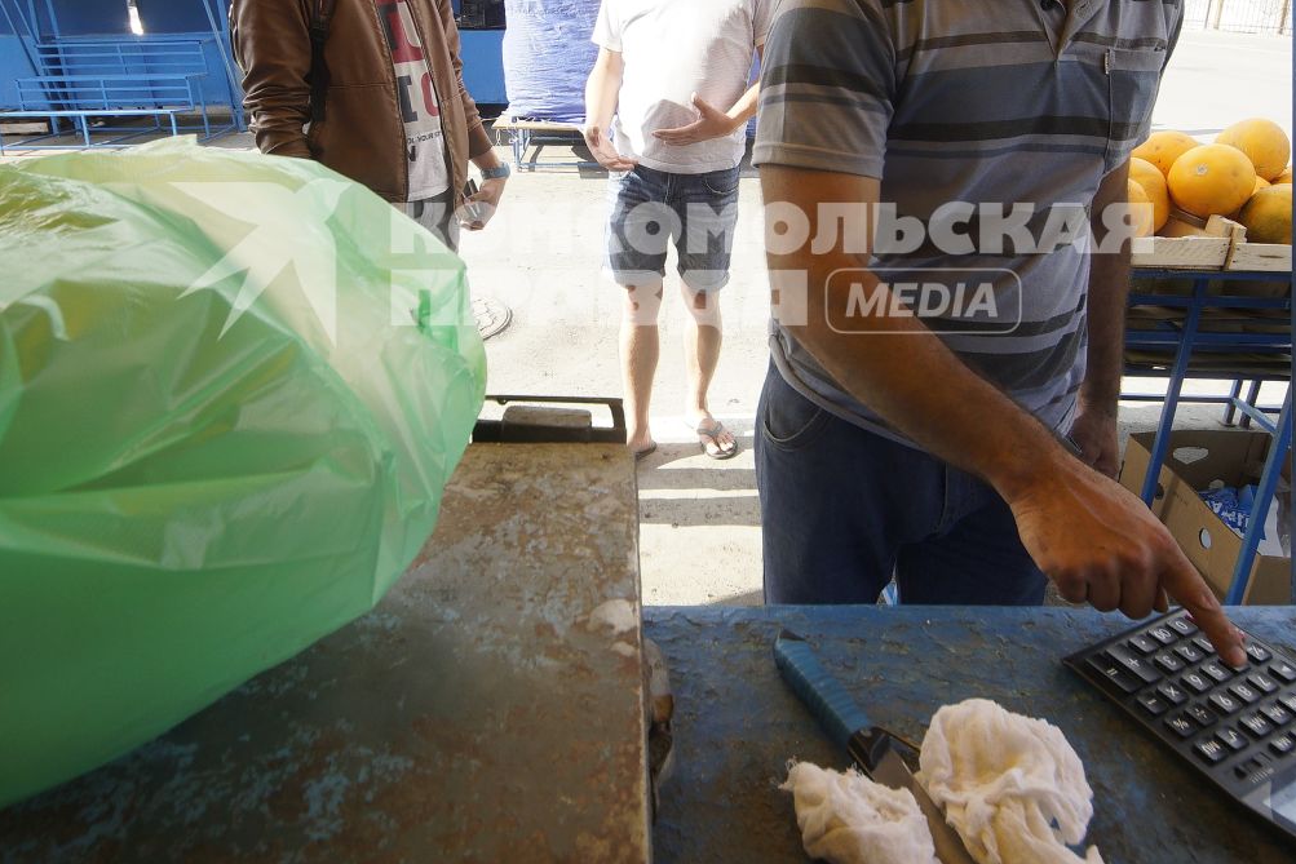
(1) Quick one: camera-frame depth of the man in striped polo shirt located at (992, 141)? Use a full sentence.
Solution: Relative to the camera, the man in striped polo shirt located at (992, 141) sits at a depth of 91.9cm.
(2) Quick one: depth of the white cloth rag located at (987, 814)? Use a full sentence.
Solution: Relative to the camera, the white cloth rag located at (987, 814) sits at a depth of 58.1cm.
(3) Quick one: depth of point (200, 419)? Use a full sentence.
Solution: Relative to the camera, point (200, 419) sits at a depth of 49.9cm.
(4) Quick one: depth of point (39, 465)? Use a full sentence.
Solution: Relative to the camera, point (39, 465) sits at a depth of 47.2cm.
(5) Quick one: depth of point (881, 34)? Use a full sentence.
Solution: Relative to the camera, point (881, 34) sits at a depth of 87.6cm.
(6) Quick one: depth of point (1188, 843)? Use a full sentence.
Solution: Relative to the camera, point (1188, 843) sits at a depth of 61.7cm.
